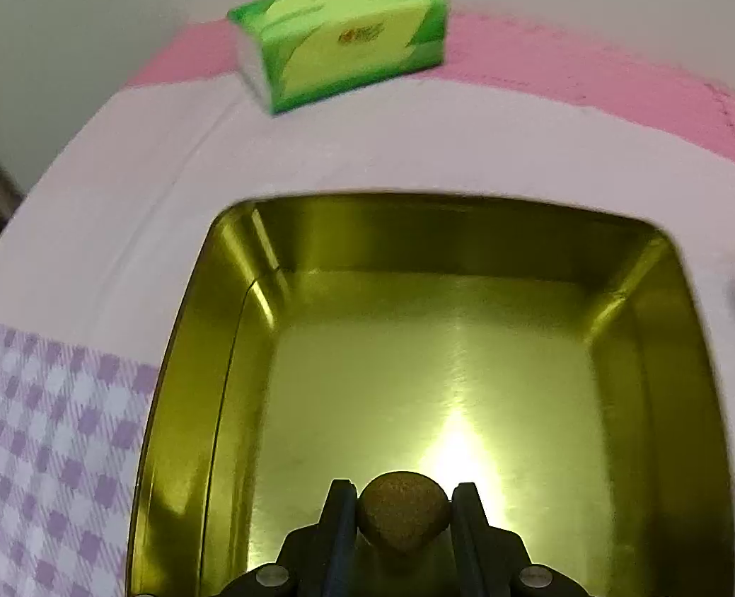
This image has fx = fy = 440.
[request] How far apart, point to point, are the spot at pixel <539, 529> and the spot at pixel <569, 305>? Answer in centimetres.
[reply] 9.4 cm
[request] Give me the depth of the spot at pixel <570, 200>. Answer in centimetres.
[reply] 21.1 cm
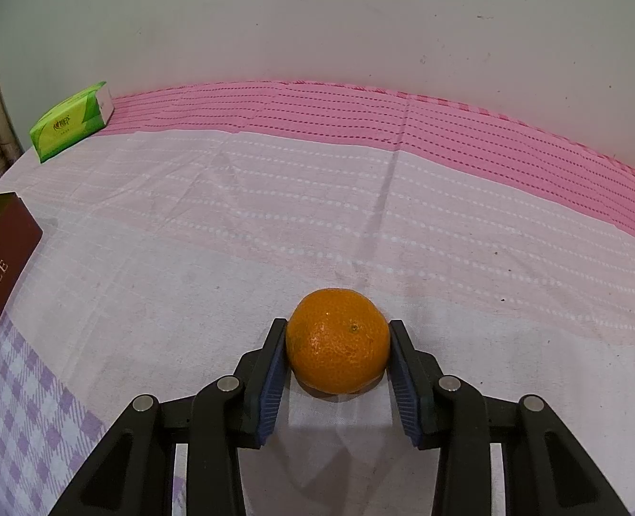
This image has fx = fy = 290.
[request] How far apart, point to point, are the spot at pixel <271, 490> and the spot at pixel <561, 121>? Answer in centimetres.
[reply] 44.7 cm
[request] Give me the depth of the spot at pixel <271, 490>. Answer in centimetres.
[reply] 8.5 cm
